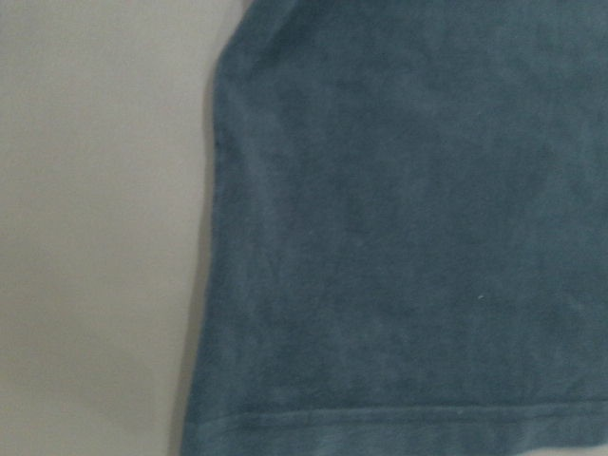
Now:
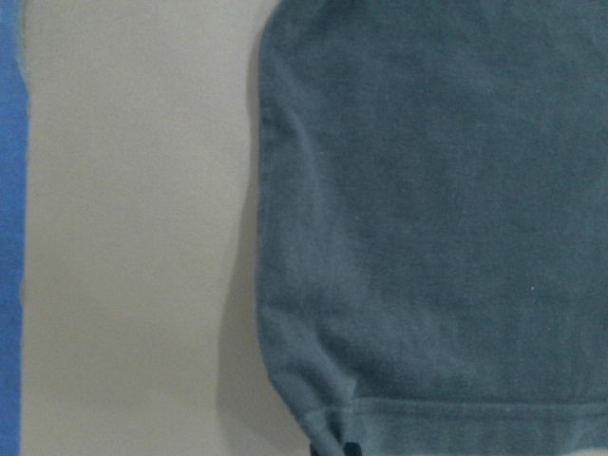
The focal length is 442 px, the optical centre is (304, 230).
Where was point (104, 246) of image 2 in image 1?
[68, 261]
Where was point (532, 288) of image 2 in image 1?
[477, 296]
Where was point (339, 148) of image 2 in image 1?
[293, 167]
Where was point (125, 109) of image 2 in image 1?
[89, 133]
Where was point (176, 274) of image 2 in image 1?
[137, 286]
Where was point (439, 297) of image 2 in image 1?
[388, 306]
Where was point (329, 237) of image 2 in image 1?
[283, 250]
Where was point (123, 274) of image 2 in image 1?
[86, 287]
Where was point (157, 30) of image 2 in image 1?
[119, 60]
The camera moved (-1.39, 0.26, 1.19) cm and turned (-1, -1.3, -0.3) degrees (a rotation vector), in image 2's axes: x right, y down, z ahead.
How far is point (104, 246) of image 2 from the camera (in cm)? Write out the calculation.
Same point in image 1: (68, 261)
Lens distortion: small
Without the rotation = (68, 261) rotated by (1, 1.3, 0.3) degrees = (81, 252)
Shift in x = 81 - 104 = -23 px
Pixels from centre = 81 - 304 = -223 px
Depth = (focal length · move right - pixels from centre · move ahead) / shift = (442 · (-1.39) - (-223) · 1.19) / (-23) = (-614.38 - (-265.37)) / (-23) = -349.01 / (-23) = 15.2 cm
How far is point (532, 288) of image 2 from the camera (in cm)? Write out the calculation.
Same point in image 1: (477, 296)
Lens distortion: small
Without the rotation = (477, 296) rotated by (1, 1.3, 0.3) degrees = (488, 290)
Shift in x = 488 - 532 = -44 px
Pixels from centre = 488 - 304 = 184 px
Depth = (focal length · move right - pixels from centre · move ahead) / shift = (442 · (-1.39) - 184 · 1.19) / (-44) = (-614.38 - 218.96) / (-44) = -833.34 / (-44) = 18.9 cm
